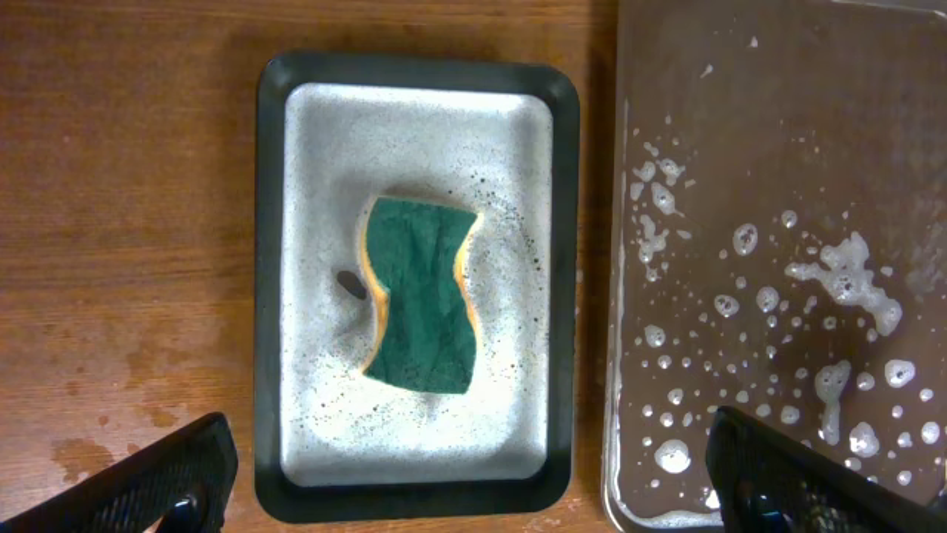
gripper approach distance the green sponge seen at (x=416, y=231) (cm): 19.5
lateral correction for the green sponge seen at (x=416, y=231): left
